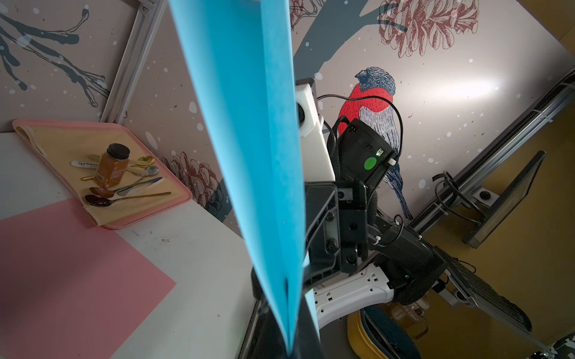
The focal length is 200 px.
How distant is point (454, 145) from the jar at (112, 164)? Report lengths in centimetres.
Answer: 91.5 cm
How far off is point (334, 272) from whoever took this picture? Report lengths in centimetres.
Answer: 13.8 cm
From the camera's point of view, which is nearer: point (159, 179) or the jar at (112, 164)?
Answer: The jar at (112, 164)
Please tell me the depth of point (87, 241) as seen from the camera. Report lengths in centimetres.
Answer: 41.0 cm
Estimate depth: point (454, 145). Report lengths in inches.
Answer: 22.9 in
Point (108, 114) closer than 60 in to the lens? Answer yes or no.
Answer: Yes
